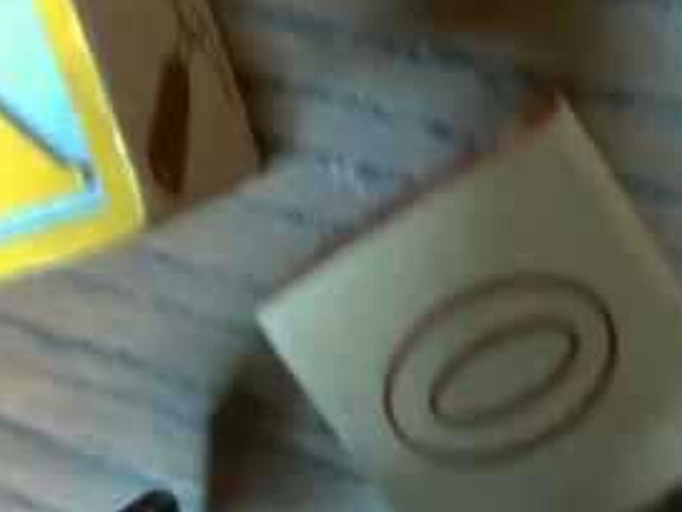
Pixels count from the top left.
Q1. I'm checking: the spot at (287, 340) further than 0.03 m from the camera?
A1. Yep.

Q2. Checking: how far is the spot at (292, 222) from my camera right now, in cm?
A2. 9.5 cm.

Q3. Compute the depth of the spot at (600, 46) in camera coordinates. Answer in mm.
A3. 83 mm.

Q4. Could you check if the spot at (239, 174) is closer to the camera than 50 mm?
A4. Nope.

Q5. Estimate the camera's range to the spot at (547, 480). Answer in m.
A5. 0.064 m.

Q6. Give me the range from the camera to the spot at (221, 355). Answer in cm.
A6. 10.0 cm.

